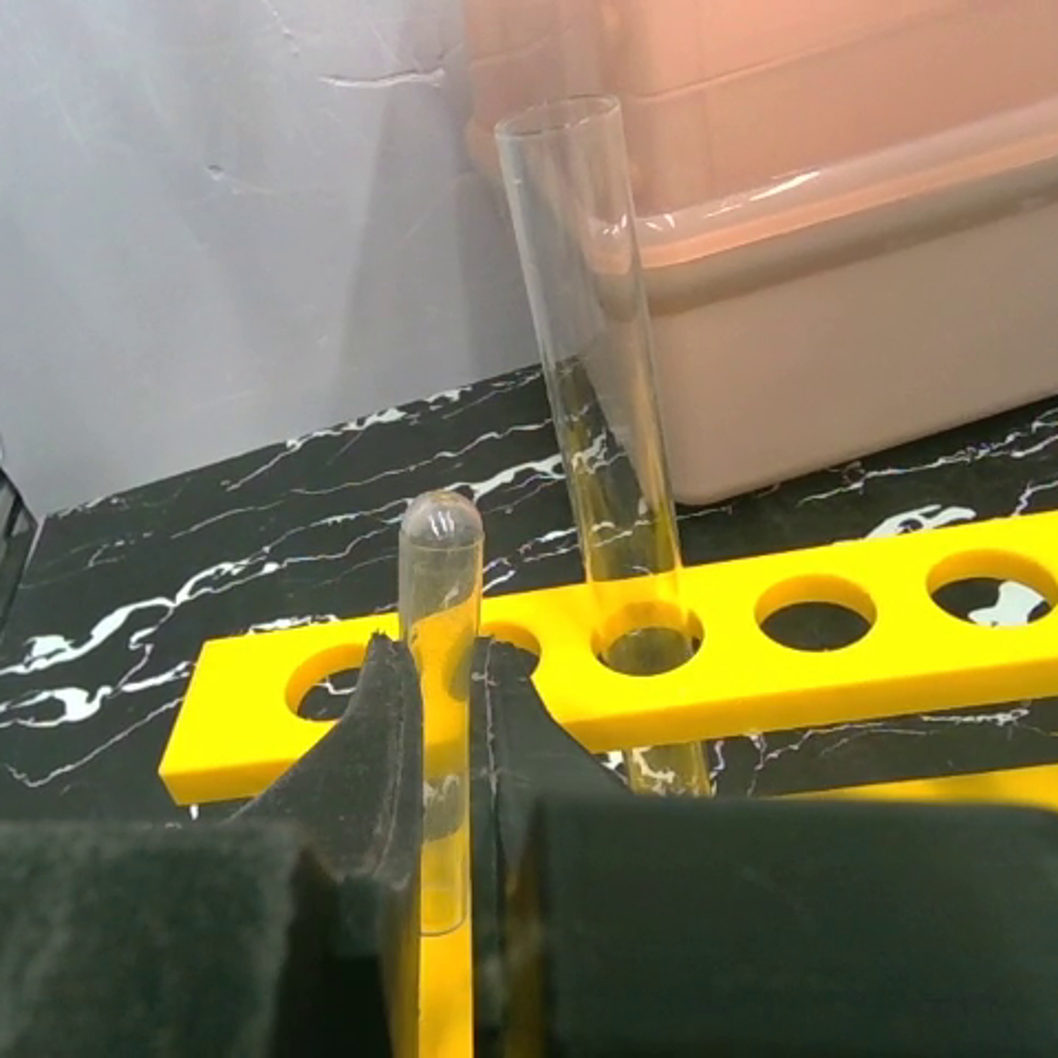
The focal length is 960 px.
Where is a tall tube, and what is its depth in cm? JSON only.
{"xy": [558, 142], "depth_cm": 13.2}
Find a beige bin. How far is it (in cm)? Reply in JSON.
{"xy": [988, 197], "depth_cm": 29.2}
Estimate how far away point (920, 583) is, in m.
0.179
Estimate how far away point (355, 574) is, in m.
0.384
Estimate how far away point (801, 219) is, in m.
0.284
